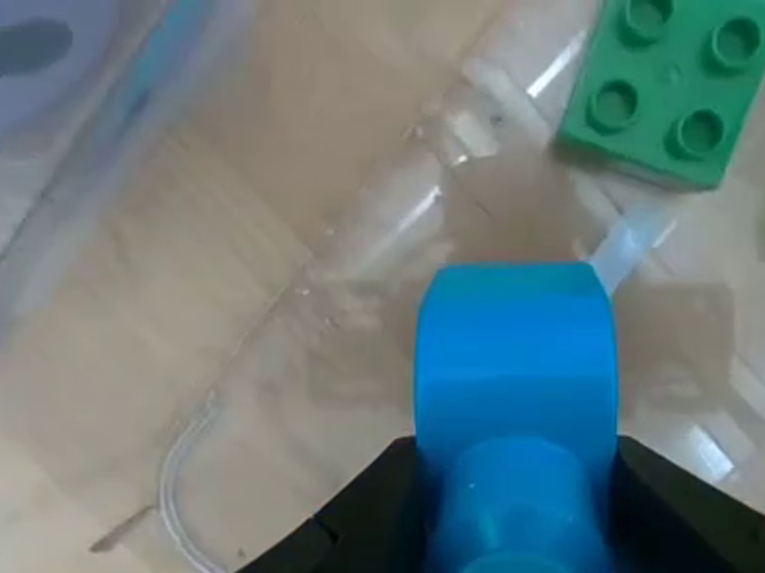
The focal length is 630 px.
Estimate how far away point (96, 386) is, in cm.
16.1
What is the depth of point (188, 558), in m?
0.170
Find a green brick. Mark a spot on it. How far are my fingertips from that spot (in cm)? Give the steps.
Where the fingertips would meet: pixel (511, 461), depth ≈ 10.9 cm
Green brick: pixel (678, 55), depth ≈ 11.3 cm
Ahead = object depth − fingertip depth = 11.3 − 10.9 = 0.4 cm
Right of the fingertips ≈ 3.1 cm
Down from the fingertips ≈ -7.2 cm
Straight-line distance = √(ahead² + right² + down²) = √(0.4² + 3.1² + (-7.2)²) = 7.8 cm
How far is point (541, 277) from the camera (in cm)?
10.9
